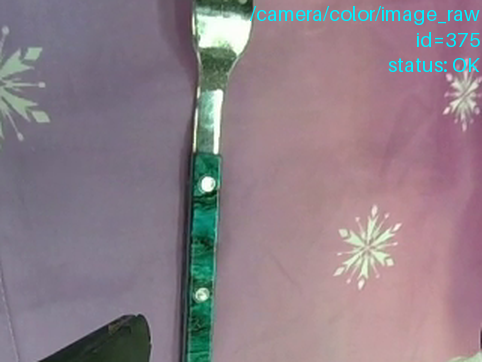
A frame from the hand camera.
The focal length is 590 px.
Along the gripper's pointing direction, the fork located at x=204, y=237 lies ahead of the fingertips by 7.8 centimetres.
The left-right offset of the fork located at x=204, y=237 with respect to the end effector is 4.4 centimetres to the left.
